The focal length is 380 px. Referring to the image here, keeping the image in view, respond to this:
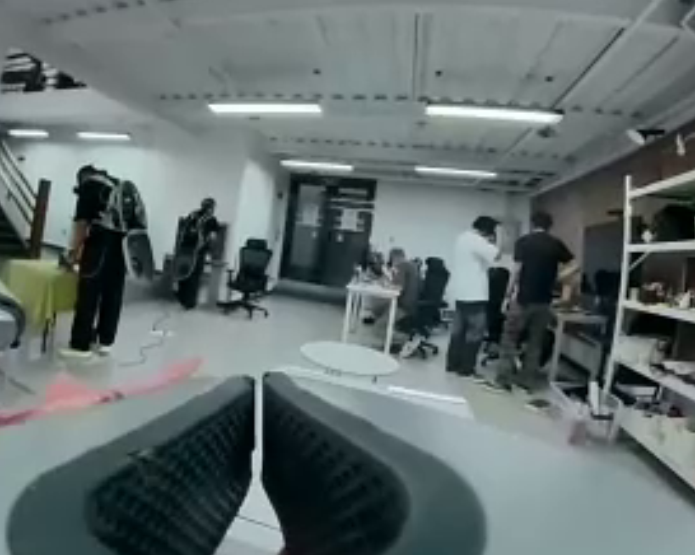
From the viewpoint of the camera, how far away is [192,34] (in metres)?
2.837

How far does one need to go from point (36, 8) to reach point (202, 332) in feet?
12.981

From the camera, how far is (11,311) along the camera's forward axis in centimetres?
17.7

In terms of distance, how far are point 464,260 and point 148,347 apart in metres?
3.441

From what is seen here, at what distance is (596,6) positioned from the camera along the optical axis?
1.921 meters

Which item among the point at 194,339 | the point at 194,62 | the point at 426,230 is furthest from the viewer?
the point at 426,230

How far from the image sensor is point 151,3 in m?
2.316

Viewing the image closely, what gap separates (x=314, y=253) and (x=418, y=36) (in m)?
3.694

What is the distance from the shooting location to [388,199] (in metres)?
5.859

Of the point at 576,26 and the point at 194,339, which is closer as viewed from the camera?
the point at 576,26

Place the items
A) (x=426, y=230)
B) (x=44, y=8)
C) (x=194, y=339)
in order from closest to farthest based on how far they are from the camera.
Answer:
(x=44, y=8) < (x=194, y=339) < (x=426, y=230)

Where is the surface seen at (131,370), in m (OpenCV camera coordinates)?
(-1.779, 0.862, 2.990)

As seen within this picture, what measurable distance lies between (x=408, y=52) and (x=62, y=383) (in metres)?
3.455

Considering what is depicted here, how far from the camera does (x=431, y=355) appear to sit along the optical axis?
5.201 m

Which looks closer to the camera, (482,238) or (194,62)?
(194,62)

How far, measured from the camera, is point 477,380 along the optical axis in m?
4.279

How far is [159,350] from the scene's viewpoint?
11.844ft

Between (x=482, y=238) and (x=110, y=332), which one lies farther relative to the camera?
(x=482, y=238)

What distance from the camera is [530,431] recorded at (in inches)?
120.90

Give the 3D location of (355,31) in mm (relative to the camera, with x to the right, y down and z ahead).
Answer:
(138, -1988, 2790)

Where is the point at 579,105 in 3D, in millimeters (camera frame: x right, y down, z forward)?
(2638, -1737, 3836)

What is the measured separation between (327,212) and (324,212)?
0.039 meters

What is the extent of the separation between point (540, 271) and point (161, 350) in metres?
3.862
